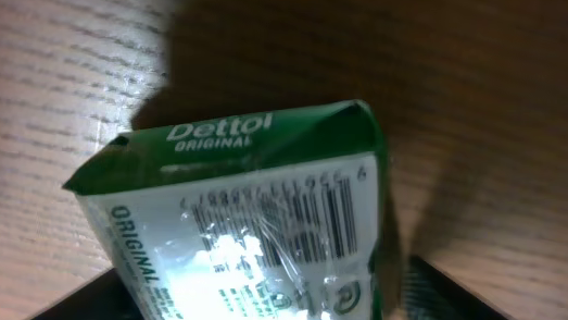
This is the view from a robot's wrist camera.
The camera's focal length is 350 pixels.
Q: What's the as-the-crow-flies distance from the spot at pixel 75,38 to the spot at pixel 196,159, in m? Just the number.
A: 0.040
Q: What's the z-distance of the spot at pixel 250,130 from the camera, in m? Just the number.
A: 0.063
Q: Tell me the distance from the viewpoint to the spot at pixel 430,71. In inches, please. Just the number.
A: 2.9
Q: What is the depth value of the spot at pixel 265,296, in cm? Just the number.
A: 6.5
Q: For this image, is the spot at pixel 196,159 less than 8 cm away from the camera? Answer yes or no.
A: yes
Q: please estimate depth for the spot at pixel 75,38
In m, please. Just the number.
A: 0.071
